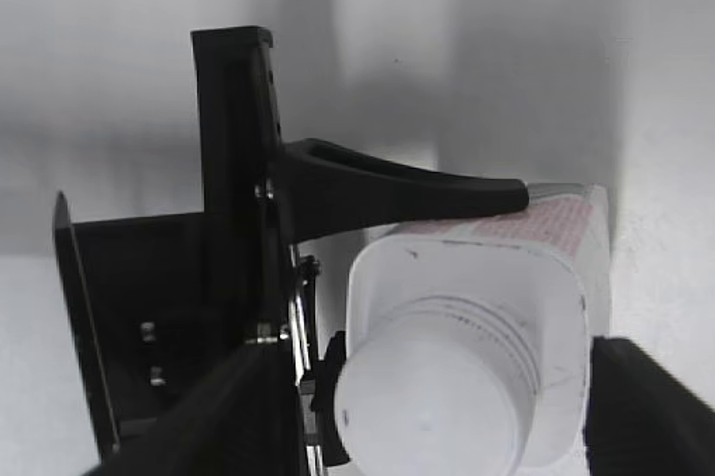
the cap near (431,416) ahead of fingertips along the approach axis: 0.7 cm.
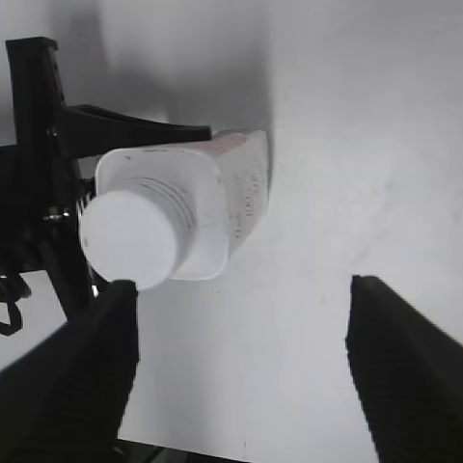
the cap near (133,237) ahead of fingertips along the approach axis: 5.3 cm.
